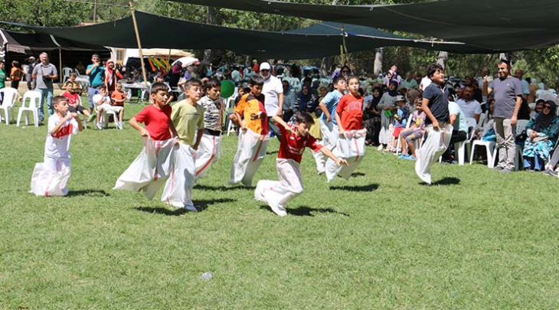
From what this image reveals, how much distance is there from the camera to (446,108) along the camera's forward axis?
11.4 metres

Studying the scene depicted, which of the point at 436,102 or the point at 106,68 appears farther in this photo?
the point at 106,68

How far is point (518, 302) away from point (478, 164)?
904cm

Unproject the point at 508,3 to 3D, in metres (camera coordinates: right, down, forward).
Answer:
(3.60, -2.39, 11.51)

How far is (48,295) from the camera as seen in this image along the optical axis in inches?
224

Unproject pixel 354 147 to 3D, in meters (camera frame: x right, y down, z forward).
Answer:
(1.15, -0.12, 11.12)

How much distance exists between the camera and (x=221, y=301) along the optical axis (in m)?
5.67

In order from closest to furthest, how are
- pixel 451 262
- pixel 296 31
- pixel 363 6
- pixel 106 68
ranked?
1. pixel 451 262
2. pixel 363 6
3. pixel 106 68
4. pixel 296 31

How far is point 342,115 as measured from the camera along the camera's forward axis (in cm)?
1122

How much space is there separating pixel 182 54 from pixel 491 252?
4115 centimetres

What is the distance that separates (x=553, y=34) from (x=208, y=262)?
11.8 m

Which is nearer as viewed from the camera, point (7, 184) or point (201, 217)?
point (201, 217)

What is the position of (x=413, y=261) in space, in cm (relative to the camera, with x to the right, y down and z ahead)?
(129, 102, 703)

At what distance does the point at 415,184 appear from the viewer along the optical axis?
1180 centimetres

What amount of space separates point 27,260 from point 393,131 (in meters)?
10.8

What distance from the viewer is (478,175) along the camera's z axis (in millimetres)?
12938

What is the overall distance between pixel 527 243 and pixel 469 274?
1.68m

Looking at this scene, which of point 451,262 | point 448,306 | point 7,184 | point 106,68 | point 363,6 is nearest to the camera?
point 448,306

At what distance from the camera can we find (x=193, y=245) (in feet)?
24.0

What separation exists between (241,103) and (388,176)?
11.1 ft

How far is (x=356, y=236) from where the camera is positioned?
7.91 metres

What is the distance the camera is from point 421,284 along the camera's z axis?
20.6 feet

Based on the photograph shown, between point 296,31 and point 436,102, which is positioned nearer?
point 436,102
